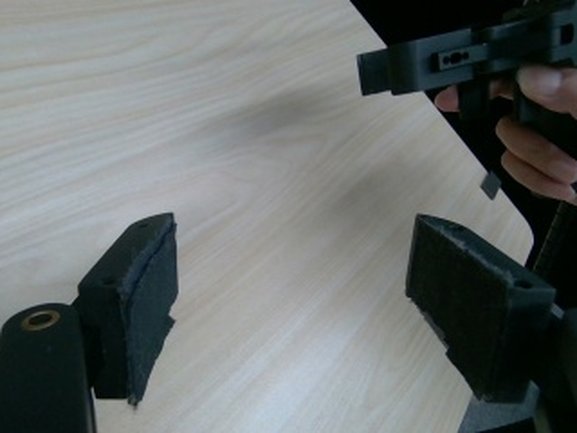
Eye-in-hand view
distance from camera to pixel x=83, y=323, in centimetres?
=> 6.6 cm
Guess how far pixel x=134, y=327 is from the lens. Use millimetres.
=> 71 mm
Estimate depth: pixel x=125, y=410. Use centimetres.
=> 18.3 cm
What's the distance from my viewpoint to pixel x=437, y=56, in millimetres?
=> 187 mm
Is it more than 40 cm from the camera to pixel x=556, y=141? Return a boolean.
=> False
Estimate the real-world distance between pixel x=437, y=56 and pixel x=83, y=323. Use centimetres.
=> 18.6 cm
